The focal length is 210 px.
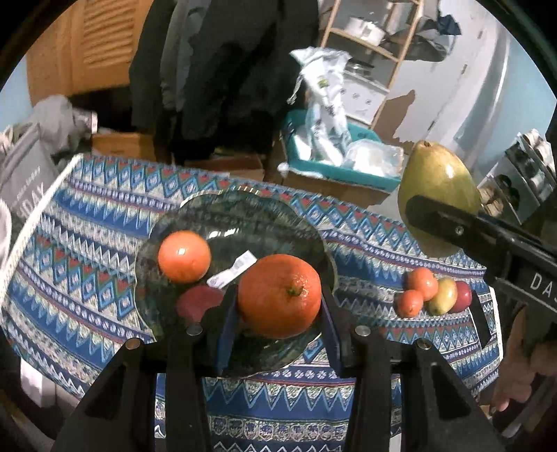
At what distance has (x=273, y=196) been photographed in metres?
0.35

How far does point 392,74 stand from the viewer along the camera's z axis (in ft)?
1.72

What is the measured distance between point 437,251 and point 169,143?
34.79 inches

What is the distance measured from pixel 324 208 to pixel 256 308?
0.29 meters

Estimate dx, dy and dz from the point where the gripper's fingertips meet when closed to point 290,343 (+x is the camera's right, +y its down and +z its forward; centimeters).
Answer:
(1.5, 8.2, 7.7)

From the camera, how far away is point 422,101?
116.9 cm

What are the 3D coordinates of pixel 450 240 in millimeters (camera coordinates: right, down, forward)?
(89, 3, 83)

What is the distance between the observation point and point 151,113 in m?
0.44

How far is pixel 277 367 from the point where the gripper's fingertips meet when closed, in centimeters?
10.6

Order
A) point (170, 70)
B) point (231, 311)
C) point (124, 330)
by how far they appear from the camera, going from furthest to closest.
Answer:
point (170, 70)
point (124, 330)
point (231, 311)

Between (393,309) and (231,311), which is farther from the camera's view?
(393,309)

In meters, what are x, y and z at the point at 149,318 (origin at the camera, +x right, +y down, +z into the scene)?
(-0.138, 0.091, 0.189)

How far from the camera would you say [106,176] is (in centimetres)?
29.7

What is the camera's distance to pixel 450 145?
1.21 m

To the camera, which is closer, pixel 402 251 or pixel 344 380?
pixel 344 380

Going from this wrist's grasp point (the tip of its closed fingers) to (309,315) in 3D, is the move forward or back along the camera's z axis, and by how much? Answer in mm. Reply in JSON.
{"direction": "back", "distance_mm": 37}

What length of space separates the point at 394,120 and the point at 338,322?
1873 mm

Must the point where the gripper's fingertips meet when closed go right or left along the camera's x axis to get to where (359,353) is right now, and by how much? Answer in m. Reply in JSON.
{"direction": "right", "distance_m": 0.030}

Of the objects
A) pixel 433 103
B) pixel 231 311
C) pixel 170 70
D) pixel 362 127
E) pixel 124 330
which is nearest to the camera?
pixel 231 311

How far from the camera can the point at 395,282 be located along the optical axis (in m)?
0.33

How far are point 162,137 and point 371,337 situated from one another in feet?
2.77

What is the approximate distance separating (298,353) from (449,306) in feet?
1.01

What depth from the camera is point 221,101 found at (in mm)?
456

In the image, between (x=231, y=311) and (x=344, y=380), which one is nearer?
(x=231, y=311)

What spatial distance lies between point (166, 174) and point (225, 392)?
34.3 centimetres

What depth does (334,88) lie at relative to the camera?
50.0cm

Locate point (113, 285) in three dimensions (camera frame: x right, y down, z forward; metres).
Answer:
(-0.228, 0.071, 0.227)
